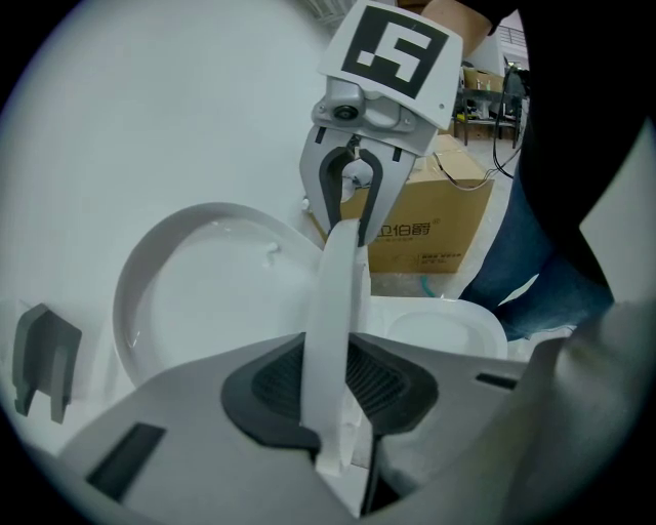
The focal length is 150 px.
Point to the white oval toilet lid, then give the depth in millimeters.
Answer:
(206, 298), 178 millimeters

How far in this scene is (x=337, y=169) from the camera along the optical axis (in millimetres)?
142

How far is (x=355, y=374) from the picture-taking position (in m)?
0.079

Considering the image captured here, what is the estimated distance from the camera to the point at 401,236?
710 millimetres

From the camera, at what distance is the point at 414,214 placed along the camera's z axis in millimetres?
588

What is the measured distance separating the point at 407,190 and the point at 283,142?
568 mm

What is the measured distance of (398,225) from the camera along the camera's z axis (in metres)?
0.658

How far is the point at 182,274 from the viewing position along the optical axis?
0.157 metres

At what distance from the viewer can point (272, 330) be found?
10.16 inches

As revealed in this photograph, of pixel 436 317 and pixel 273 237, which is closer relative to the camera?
pixel 273 237

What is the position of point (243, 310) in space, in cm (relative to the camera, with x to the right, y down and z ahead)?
(-13.1, 7.9, 22.2)

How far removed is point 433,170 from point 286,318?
2.322 ft

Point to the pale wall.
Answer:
(155, 104)

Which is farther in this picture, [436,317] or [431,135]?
[436,317]

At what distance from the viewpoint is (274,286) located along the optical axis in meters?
0.283

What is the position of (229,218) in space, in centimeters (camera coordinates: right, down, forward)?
(-15.6, -6.7, 22.1)

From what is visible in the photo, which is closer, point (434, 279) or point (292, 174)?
point (292, 174)

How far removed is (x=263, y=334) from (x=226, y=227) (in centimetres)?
19.0

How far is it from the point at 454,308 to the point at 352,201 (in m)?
0.559

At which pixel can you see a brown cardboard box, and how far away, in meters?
[431, 220], 0.585 meters
